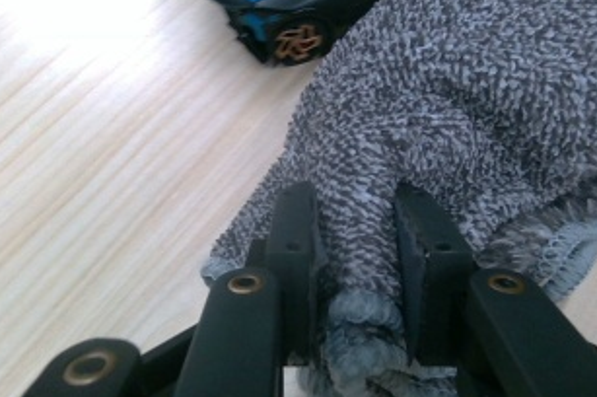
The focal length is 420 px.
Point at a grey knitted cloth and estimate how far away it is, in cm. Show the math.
Location: (500, 82)
Opposite edges: (344, 36), (585, 277)
Span in the image = √((585 - 344)² + (277 - 36)²) = 341 px
True span ≈ 8.2 cm
Distance = focal length × true span / span in the image = 420 × 8.2 / 341 = 10.1 cm
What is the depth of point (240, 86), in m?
0.16
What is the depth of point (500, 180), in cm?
9.1
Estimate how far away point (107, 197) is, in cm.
14.5
